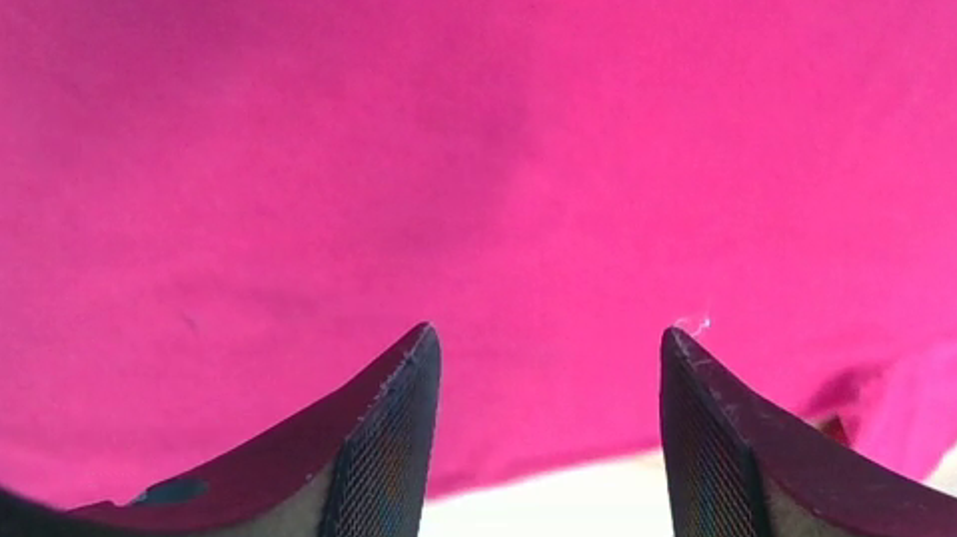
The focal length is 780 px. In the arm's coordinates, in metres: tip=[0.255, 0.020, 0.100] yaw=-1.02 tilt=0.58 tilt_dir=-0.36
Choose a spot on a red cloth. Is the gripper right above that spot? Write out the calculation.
Red cloth: at (554, 56)
Spot straight below the gripper: (401, 169)
Gap right in the image ≈ 0.047 m
Gap up in the image ≈ 0.026 m
Image right, in the arm's axes = (cos(yaw), sin(yaw)) = (cos(-1.02), sin(-1.02)) = (0.523, -0.852)
Image up, in the arm's axes = (-sin(yaw), cos(yaw)) = (0.852, 0.523)
Move = gap right × image right + gap up × image up = 0.047 × (0.523, -0.852) + 0.026 × (0.852, 0.523) = (0.047, -0.026) m
Target = tip + move = (0.255, 0.020) + (0.047, -0.026) = (0.302, -0.006) m
Length of the move = √(0.047² + (-0.026)²) = 0.054 m
Lined up (within 0.02 m)? 0.054 ≥ 0.02, so no
